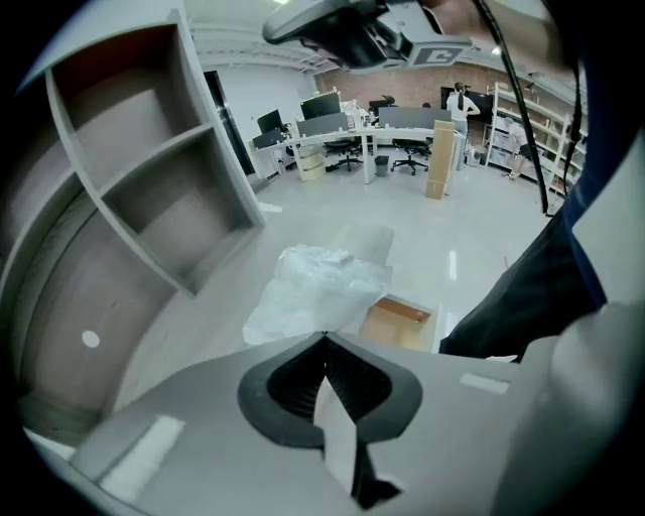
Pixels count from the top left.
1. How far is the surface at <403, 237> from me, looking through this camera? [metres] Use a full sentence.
The camera sees the surface at <403, 237> at a depth of 1.266m.
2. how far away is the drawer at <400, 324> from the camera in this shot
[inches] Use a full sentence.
In camera coordinates, the drawer at <400, 324> has a depth of 11.5in.
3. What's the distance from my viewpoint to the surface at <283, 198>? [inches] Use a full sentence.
The distance from the camera to the surface at <283, 198> is 90.9in.
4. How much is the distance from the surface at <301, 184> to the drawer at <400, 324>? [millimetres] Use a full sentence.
The distance of the surface at <301, 184> from the drawer at <400, 324> is about 2715mm.
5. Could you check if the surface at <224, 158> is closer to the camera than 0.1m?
no
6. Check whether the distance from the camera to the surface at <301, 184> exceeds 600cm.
no
